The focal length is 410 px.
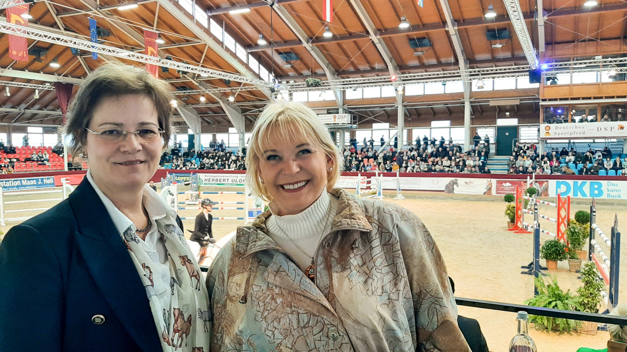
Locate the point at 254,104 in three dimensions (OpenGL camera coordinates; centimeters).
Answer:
(-390, 475, -2689)

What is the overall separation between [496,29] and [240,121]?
17242 millimetres

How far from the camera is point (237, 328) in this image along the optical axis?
4.39 feet

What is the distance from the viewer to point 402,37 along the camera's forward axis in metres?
18.9

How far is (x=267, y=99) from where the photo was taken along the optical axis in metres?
26.0

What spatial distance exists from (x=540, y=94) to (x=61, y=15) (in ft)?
72.0

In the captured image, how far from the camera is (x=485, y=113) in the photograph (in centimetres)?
2378

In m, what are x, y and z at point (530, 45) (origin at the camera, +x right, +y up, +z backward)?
(7.60, 4.57, -14.29)

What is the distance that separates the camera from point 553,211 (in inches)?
511

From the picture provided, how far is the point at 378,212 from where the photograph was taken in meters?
1.41

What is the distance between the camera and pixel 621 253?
7.63 metres

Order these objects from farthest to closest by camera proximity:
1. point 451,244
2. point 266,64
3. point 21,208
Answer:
point 266,64 → point 21,208 → point 451,244

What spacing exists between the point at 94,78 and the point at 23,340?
0.75 m

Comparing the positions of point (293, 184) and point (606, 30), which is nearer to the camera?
point (293, 184)

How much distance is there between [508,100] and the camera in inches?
850

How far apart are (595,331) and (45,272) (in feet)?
16.8

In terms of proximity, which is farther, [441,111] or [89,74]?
[441,111]

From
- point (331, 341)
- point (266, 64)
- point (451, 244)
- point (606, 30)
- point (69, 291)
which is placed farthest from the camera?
point (266, 64)

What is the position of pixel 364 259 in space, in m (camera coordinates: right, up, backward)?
(0.17, -0.27, -1.34)

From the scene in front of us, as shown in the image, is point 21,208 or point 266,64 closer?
point 21,208

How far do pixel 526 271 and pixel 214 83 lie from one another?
2194 centimetres

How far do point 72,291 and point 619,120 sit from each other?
22392mm

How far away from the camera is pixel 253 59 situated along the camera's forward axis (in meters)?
22.1
